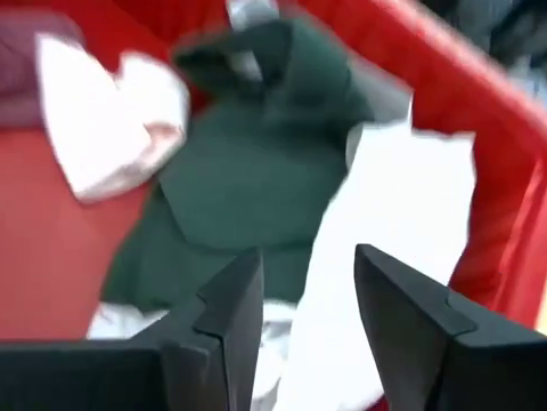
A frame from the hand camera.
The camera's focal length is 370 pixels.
the depth at the spot at pixel [349, 214]? Answer in cm. Format: JSON

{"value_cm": 21.5}

Find the distance between the spot at pixel [117, 18] and the camera. Answer in cm. Format: JSON

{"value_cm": 42.4}

How far does the spot at pixel [18, 208] lie from the point of view of this shot? Answer in cm. Format: JSON

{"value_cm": 32.1}

